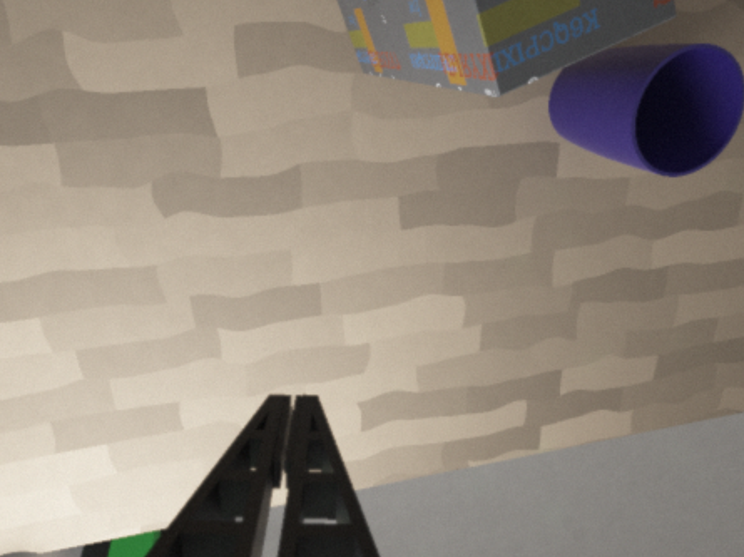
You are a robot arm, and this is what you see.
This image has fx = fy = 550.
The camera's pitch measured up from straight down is 27 deg.
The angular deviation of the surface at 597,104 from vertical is 1 deg.
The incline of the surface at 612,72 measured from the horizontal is 89 deg.
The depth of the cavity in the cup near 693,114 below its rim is 4.4 inches.
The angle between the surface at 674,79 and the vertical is 3 deg.
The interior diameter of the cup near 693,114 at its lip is 3.3 inches.
